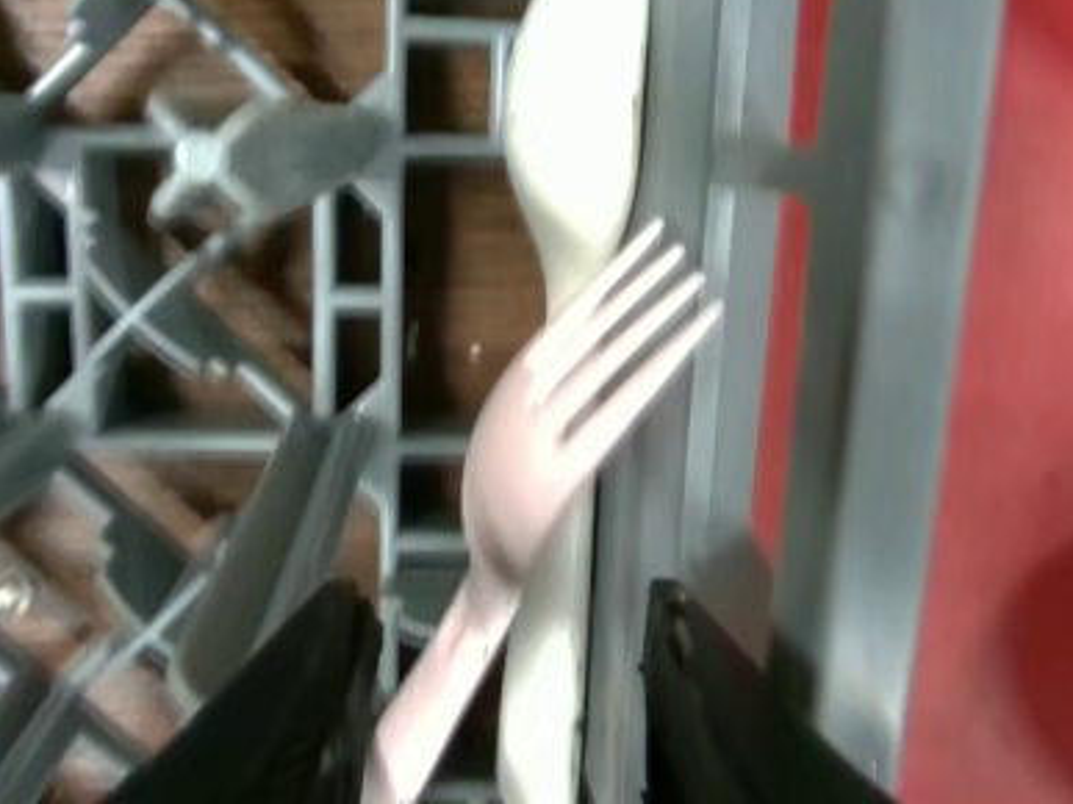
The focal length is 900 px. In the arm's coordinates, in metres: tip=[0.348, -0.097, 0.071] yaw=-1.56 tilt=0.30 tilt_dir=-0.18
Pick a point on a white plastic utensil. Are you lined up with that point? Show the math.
White plastic utensil: at (583, 378)
Spot straight below the gripper: (481, 432)
Gap right in the picture ~ 0.010 m
Gap up in the picture ~ 0.023 m
Picture right, in the arm's axes = (cos(yaw), sin(yaw)) = (cos(-1.56), sin(-1.56)) = (0.011, -1.000)
Picture up, in the arm's axes = (-sin(yaw), cos(yaw)) = (1.000, 0.011)
Move = gap right * picture right + gap up * picture up = 0.010 * (0.011, -1.000) + 0.023 * (1.000, 0.011) = (0.023, -0.010) m
Target = tip + move = (0.348, -0.097) + (0.023, -0.010) = (0.371, -0.107) m
Distance to move = sqrt(0.023**2 + (-0.010)**2) = 0.025 m
Lined up (within 0.02 m)? 0.025 >= 0.02, so no
